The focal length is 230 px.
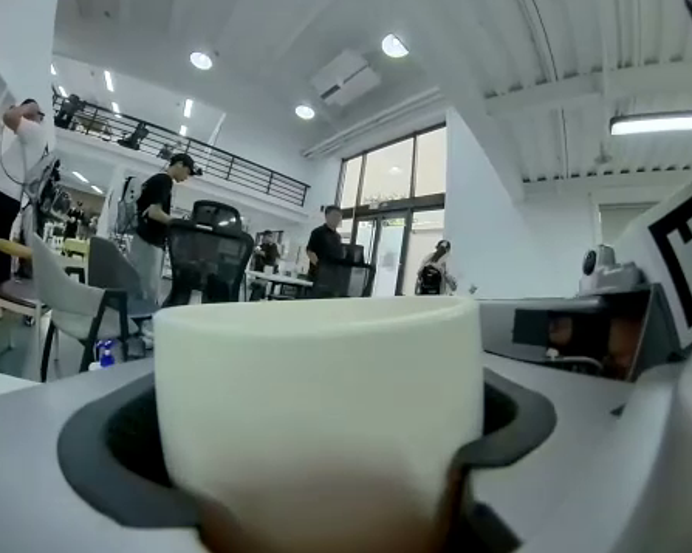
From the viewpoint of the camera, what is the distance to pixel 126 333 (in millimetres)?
785

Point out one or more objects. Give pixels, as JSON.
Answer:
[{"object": "mug", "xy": [319, 434]}]

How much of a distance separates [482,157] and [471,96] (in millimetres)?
2336

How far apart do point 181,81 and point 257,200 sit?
12.445 feet

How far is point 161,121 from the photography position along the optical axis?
4145mm

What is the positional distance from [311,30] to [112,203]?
590.2 centimetres

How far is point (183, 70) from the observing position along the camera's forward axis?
3.562m

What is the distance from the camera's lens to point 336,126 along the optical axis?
5.480m

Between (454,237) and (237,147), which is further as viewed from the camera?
(237,147)

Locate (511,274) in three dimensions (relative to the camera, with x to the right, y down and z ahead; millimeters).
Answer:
(2262, 44, 2926)

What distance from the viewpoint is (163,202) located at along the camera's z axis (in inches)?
54.64

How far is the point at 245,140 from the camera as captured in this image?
17.551ft

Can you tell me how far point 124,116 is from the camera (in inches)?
133.84

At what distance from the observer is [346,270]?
183.4 centimetres

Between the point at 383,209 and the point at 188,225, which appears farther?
the point at 383,209

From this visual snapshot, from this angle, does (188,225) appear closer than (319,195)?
Yes

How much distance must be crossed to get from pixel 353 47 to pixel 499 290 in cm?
516.4

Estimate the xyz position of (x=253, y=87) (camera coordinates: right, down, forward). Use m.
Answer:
(-2.422, -4.997, 4.683)
